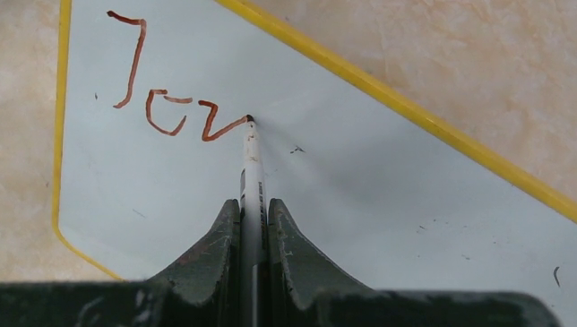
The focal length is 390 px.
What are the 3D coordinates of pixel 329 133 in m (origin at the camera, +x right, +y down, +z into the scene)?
(0.019, -0.014, 0.182)

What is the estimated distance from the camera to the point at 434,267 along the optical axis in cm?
21.5

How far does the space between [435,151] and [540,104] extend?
0.325 metres

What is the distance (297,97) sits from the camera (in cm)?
17.4

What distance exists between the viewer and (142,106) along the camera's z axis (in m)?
0.207

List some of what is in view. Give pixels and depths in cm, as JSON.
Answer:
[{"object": "white marker", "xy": [252, 160], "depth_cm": 16.0}]

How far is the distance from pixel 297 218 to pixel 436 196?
7.7 centimetres

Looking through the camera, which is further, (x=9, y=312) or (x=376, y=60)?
(x=376, y=60)

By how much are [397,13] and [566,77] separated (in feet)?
0.645

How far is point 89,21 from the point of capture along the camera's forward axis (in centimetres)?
18.3

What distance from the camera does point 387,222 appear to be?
208mm

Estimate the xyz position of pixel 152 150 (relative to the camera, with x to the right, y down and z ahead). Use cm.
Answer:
(-8.1, -0.8, 22.6)

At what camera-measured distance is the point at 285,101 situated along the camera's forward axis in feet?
0.584

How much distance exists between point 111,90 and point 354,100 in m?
0.132

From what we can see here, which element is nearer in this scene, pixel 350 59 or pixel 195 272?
pixel 195 272

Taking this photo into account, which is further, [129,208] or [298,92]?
[129,208]

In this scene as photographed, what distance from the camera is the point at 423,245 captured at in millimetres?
209

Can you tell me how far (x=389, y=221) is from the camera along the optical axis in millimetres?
207
